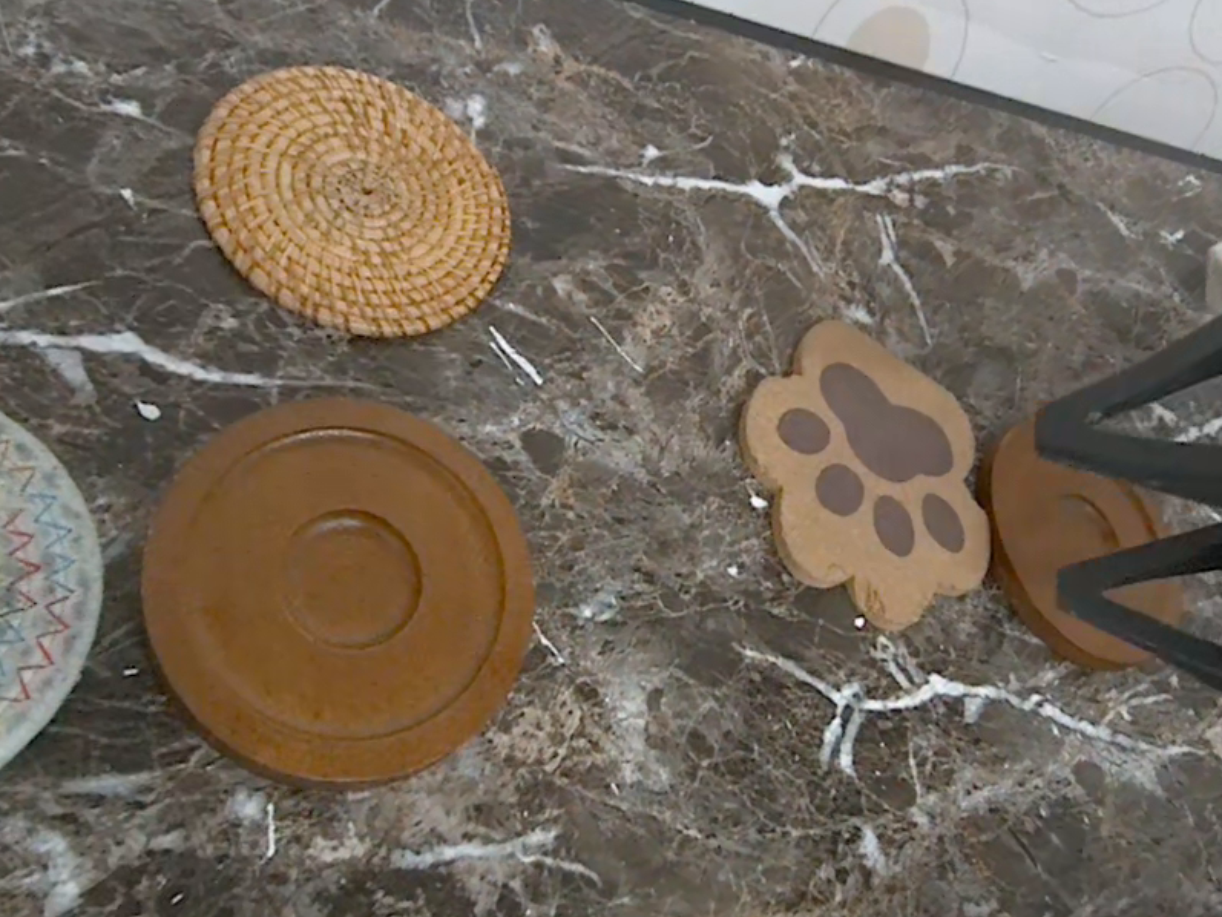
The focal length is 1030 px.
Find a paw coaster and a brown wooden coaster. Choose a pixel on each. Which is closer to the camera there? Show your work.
Paw coaster: pixel (860, 445), depth: about 41.9 cm
Brown wooden coaster: pixel (339, 598), depth: about 29.7 cm
Comparison: 29.7 < 41.9
Closer to the camera: brown wooden coaster
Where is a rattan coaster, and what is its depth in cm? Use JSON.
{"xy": [350, 197], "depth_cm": 35.8}
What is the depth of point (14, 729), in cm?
24.9
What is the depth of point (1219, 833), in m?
0.43
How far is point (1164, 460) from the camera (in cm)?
28.1
